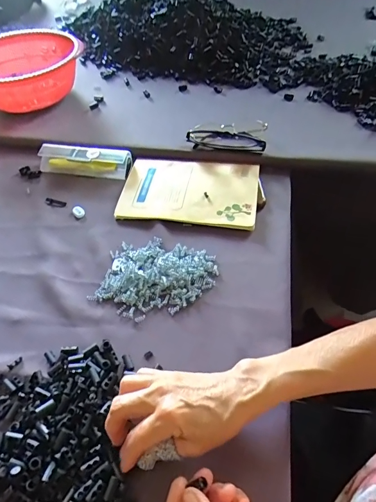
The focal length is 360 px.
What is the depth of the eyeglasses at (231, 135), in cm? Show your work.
Edge pixels: (185, 136), (266, 142)
Physical span ≈ 13.6 cm
Span in pixels = sqrt((266 - 185)^2 + (142 - 136)^2) = 81 px
Depth = focal length * physical span / span in pixels = 360 * 13.6 / 81 = 60.4 cm
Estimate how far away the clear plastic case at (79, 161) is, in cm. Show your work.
Edge pixels: (37, 155), (132, 163)
Physical span ≈ 15.9 cm
Span in pixels = sqrt((132 - 37)^2 + (163 - 155)^2) = 95 px
Depth = focal length * physical span / span in pixels = 360 * 15.9 / 95 = 60.3 cm
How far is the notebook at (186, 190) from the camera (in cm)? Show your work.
Edge pixels: (123, 186), (258, 198)
Physical span ≈ 20.8 cm
Span in pixels = sqrt((258 - 123)^2 + (198 - 186)^2) = 136 px
Depth = focal length * physical span / span in pixels = 360 * 20.8 / 136 = 55.1 cm
